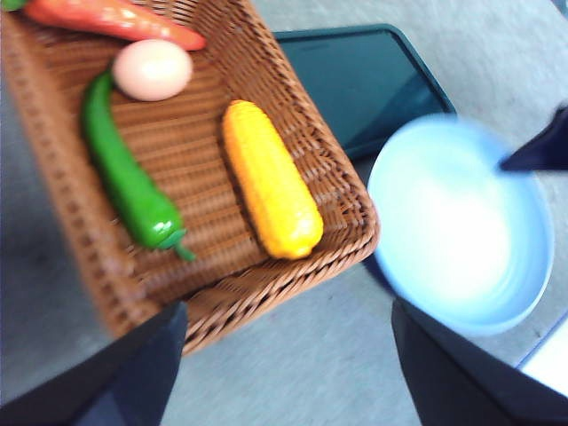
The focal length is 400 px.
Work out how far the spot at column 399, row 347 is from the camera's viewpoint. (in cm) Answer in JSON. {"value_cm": 11.3}
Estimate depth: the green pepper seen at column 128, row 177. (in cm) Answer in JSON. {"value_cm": 26.1}
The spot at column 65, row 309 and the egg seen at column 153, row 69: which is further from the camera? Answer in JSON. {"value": "egg seen at column 153, row 69"}
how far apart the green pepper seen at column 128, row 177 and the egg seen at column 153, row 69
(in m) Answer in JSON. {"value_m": 0.093}
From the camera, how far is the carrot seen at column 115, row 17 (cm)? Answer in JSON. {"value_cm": 30.3}
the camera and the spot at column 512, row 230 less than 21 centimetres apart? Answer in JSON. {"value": false}
